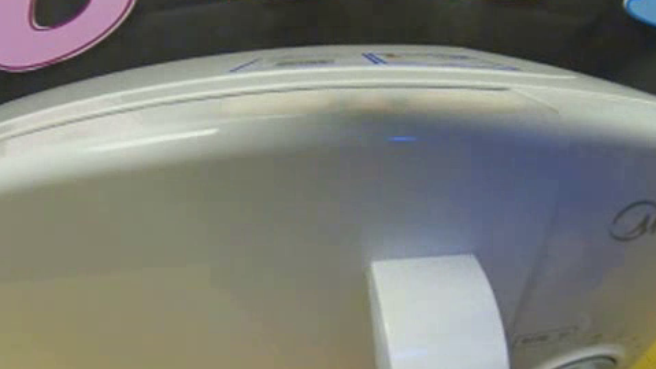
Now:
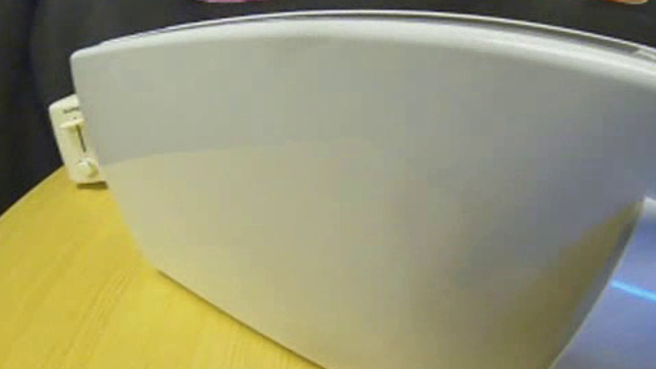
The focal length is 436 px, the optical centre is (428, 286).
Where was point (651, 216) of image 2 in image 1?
moved
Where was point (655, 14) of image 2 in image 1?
[557, 8]
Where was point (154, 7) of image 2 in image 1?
out of view
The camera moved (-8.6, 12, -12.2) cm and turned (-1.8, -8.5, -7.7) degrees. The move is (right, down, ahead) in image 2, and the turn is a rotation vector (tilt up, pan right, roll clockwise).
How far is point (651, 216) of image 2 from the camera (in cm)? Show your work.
Same point in image 1: it moved, so can't triangulate
Depth ~ 8.6 cm
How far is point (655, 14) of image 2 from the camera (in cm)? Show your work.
Same point in image 1: (557, 8)
Lens distortion: too large to triangulate
Depth ~ 45.7 cm
